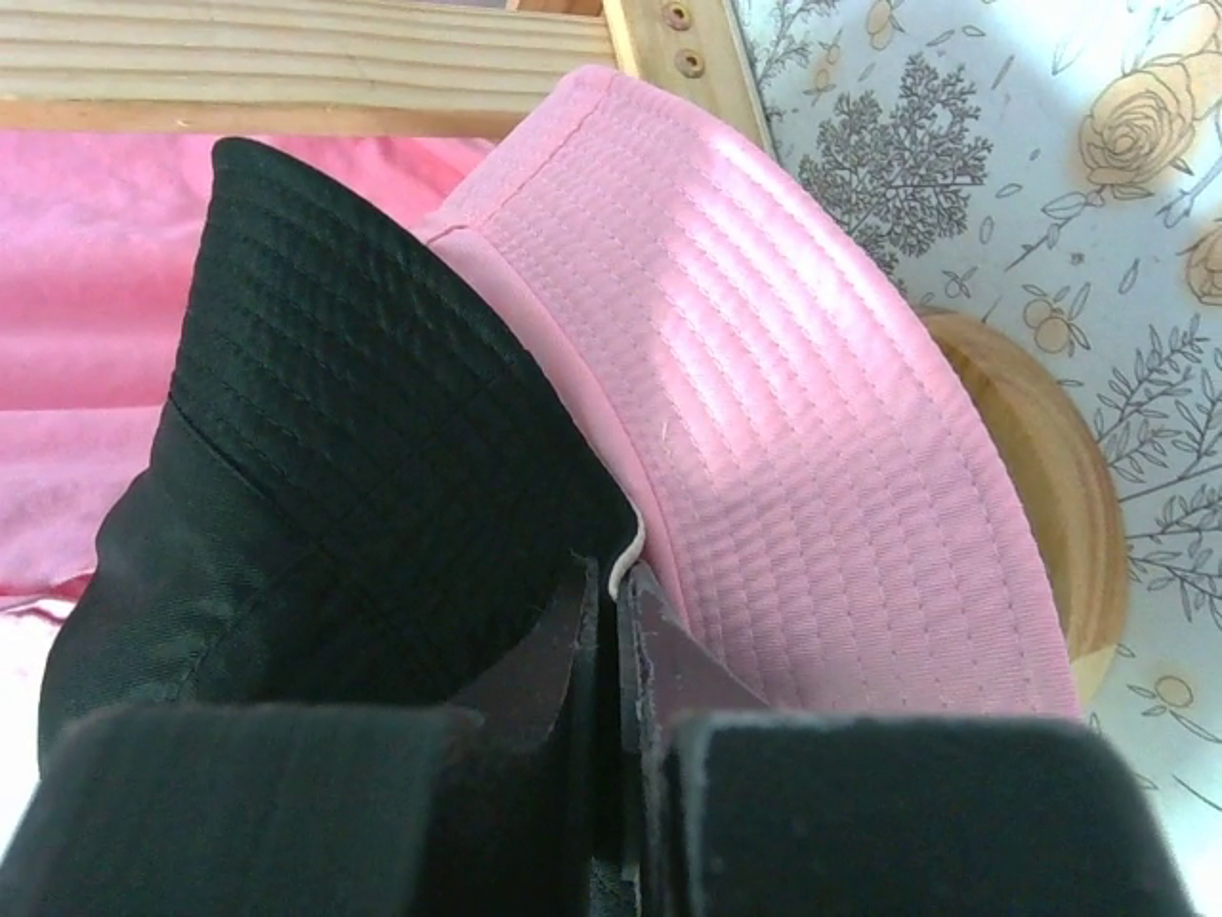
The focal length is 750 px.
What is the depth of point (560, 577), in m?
0.13
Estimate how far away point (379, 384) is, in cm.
13.1
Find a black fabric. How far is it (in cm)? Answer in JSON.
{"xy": [367, 497], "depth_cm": 12.8}
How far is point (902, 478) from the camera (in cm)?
12.9
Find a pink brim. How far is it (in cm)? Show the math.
Position in the image: (799, 449)
Edges: (643, 518), (920, 327)
Span in the image = √((920 − 643)² + (518 − 327)²) = 336 px
Actual span ≈ 5.7 cm
Distance from the camera = focal length × actual span / span in the image = 750 × 5.7 / 336 = 12.7 cm
